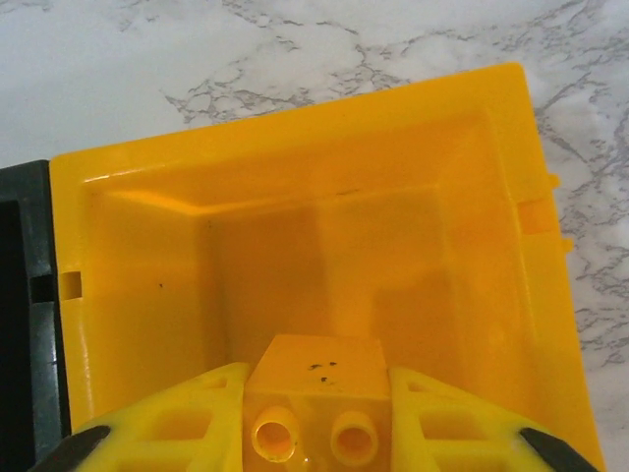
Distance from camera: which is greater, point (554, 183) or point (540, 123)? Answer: point (540, 123)
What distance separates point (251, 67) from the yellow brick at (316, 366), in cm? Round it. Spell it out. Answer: fourteen centimetres
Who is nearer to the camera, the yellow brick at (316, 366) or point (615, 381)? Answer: the yellow brick at (316, 366)
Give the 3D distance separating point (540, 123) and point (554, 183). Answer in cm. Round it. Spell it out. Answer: nine centimetres
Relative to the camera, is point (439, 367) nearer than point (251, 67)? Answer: yes
